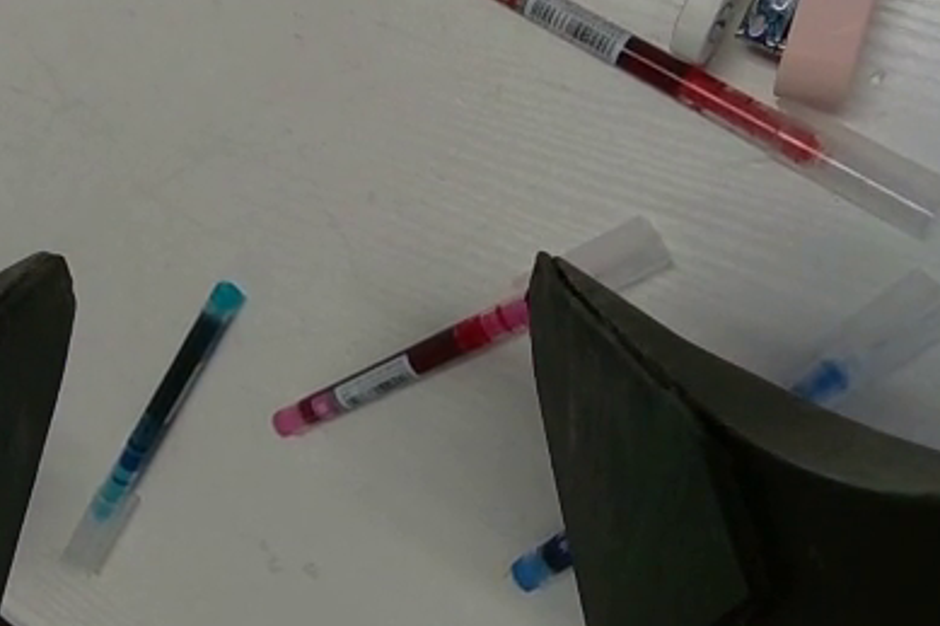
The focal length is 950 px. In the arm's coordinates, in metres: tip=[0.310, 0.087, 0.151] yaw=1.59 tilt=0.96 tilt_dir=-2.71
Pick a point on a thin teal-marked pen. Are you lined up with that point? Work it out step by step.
Thin teal-marked pen: pixel (114, 499)
Spot straight below the gripper: (561, 216)
Offset right in the image ≈ -0.171 m
Offset up in the image ≈ -0.117 m
Image right, in the arm's axes = (cos(yaw), sin(yaw)) = (cos(1.59), sin(1.59)) = (-0.019, 1.000)
Image up, in the arm's axes = (-sin(yaw), cos(yaw)) = (-1.000, -0.019)
Move = offset right × image right + offset up × image up = -0.171 × (-0.019, 1.000) + (-0.117) × (-1.000, -0.019) = (0.120, -0.169) m
Target = tip + move = (0.310, 0.087) + (0.120, -0.169) = (0.430, -0.082) m
Length of the move = √(0.120² + (-0.169)²) = 0.207 m
Lined up (within 0.02 m)? 0.207 ≥ 0.02, so no
